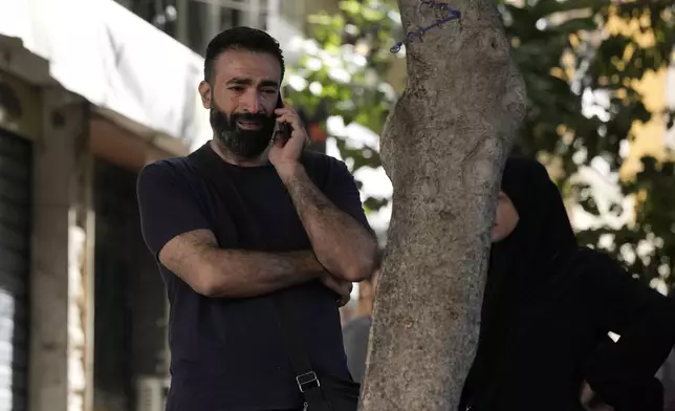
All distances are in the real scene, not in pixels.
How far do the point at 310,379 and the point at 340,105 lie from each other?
1345cm

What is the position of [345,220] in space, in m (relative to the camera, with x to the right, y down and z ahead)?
(0.02, 0.04, 9.58)

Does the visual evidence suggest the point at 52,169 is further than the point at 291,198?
Yes

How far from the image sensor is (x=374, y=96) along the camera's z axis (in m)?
22.4

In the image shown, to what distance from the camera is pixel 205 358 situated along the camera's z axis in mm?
9071

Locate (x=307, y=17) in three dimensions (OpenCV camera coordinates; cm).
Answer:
(-25, -160, 2926)

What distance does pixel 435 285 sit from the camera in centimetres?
822

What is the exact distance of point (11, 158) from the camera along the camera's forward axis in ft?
65.4

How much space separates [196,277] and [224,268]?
0.33 feet

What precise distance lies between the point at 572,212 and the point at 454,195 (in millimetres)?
44703

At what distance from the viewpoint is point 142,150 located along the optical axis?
24.5 metres

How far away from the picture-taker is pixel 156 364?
26219 mm

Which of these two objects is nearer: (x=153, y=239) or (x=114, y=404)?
(x=153, y=239)

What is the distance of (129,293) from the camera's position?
1027 inches

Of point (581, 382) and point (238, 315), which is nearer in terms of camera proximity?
point (238, 315)

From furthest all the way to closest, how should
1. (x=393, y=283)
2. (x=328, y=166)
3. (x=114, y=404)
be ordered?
(x=114, y=404), (x=328, y=166), (x=393, y=283)

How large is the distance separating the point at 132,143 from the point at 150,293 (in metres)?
2.65

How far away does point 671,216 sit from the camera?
20.4m

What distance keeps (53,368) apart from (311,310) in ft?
36.4

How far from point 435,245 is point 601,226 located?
42.1 feet

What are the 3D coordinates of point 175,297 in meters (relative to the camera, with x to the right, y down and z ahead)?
(-0.44, 0.25, 9.43)

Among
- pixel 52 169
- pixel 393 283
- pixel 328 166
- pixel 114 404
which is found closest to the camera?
pixel 393 283

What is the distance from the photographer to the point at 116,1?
20.9 meters
